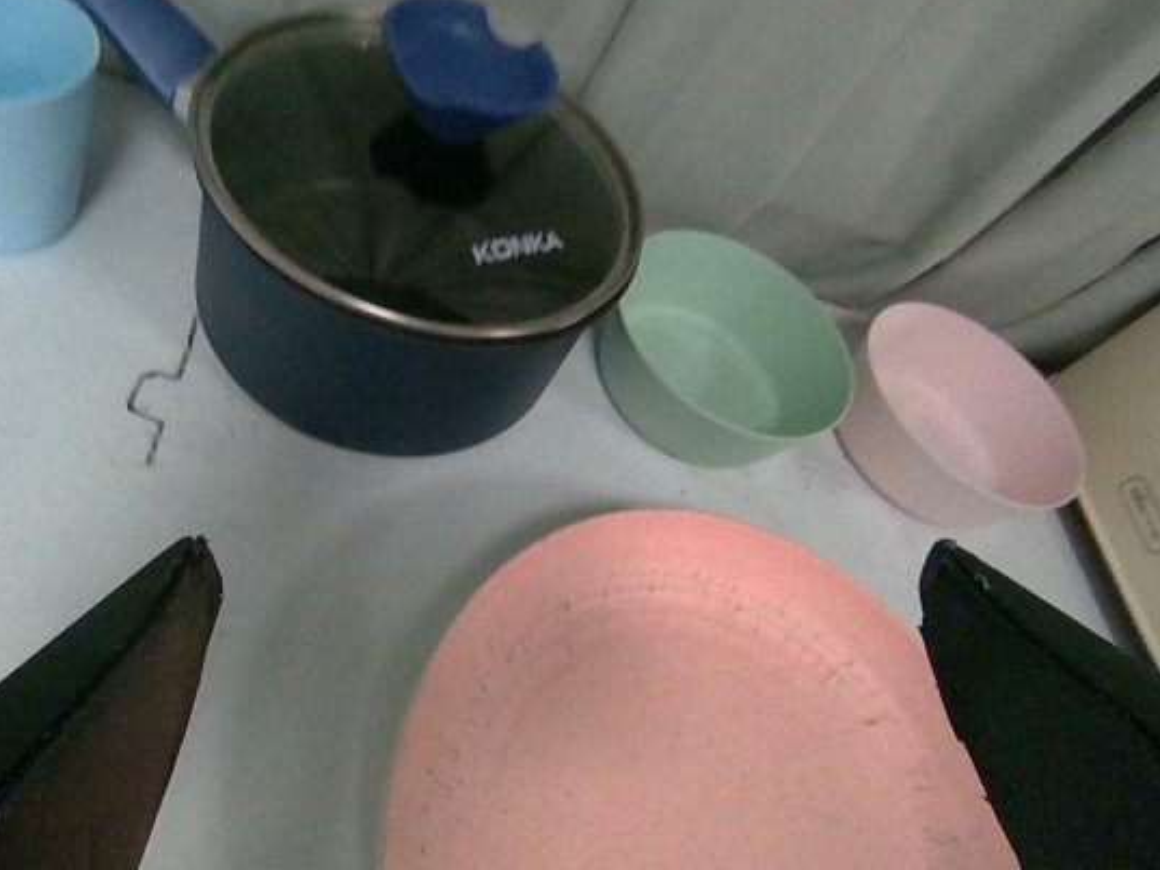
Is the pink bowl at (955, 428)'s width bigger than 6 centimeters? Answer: Yep.
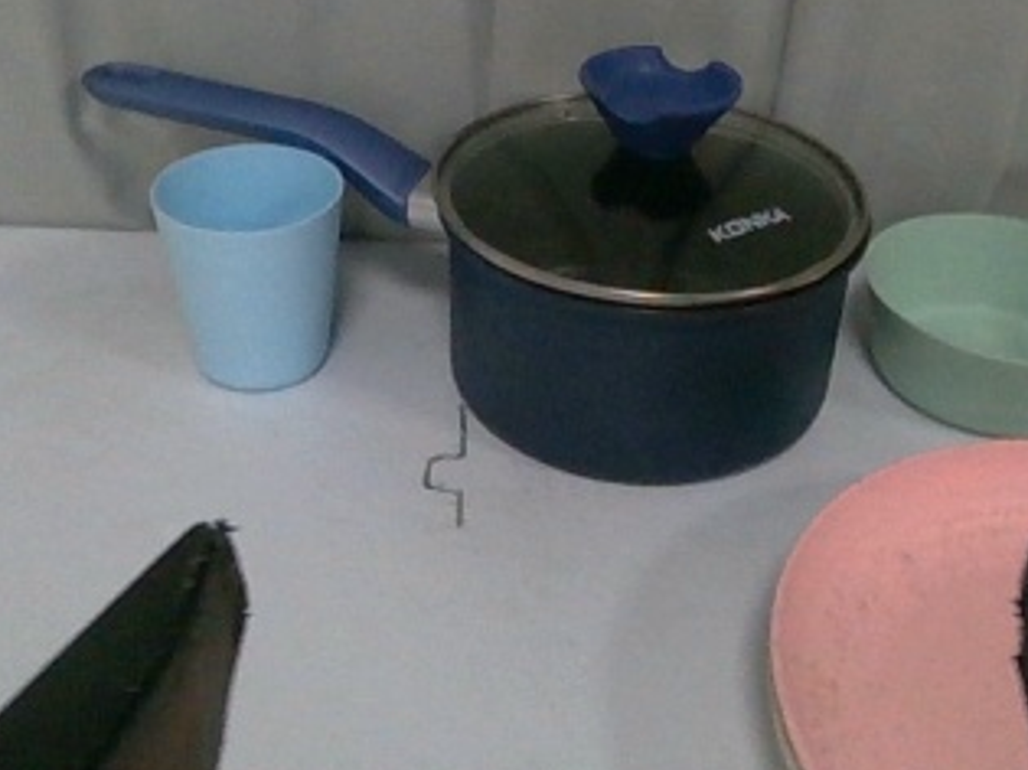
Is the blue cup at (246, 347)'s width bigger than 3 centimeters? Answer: Yep.
